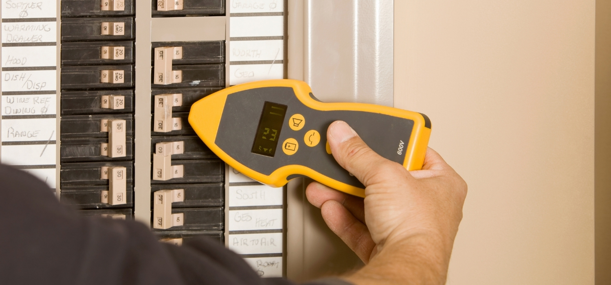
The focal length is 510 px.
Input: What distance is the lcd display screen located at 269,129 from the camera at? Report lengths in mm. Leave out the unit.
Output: 454
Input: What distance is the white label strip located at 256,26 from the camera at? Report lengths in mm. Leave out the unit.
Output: 473
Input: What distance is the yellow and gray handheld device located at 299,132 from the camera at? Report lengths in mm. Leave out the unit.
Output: 451
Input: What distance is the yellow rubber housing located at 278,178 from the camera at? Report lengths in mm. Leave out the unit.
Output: 453
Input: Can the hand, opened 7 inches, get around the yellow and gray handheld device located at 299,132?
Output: yes
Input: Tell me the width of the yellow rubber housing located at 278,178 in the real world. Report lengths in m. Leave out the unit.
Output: 0.093
